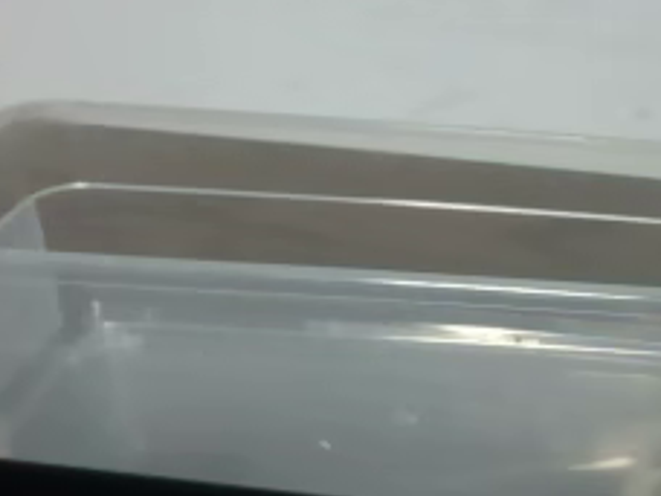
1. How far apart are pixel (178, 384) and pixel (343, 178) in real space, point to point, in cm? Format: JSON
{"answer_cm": 13.0}
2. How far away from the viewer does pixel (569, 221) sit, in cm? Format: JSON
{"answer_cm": 39.6}
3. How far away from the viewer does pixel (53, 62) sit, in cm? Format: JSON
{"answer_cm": 67.4}
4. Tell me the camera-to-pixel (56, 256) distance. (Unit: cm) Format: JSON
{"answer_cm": 29.7}
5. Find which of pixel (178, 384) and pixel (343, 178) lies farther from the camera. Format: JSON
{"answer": "pixel (343, 178)"}
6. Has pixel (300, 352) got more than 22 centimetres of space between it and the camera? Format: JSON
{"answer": true}
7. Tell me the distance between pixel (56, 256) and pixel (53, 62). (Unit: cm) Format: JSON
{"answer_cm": 40.7}
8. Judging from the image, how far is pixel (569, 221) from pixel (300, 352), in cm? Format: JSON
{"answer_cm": 15.3}
